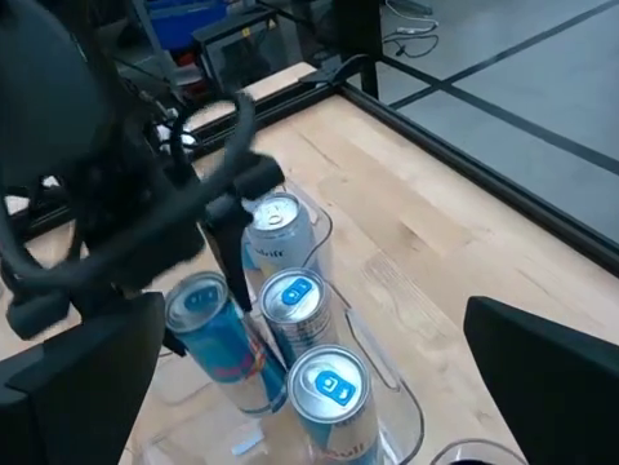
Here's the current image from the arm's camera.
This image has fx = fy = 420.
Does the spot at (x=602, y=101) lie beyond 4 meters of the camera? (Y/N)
N.
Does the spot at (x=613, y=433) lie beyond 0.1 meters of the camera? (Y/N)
N.
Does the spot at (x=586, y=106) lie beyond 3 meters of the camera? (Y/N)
N.
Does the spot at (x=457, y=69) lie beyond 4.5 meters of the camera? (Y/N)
N.
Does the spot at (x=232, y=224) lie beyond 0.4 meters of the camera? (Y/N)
N.
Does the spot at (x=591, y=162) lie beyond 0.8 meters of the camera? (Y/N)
Y.
